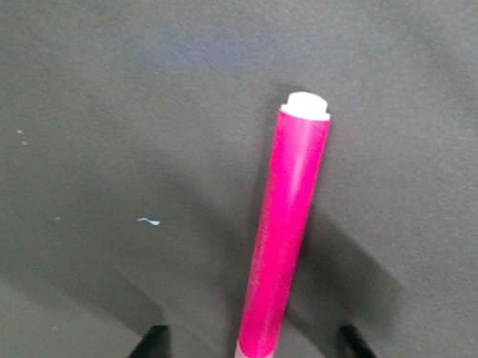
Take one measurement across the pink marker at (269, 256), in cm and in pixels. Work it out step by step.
True size ≈ 1.5 cm
Opposite edges: (253, 253), (296, 262)
Size in pixels = √((296 − 253)² + (262 − 253)²) = 44 px
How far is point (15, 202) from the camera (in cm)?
14.7
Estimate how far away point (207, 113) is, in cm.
12.4
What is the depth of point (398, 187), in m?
0.123
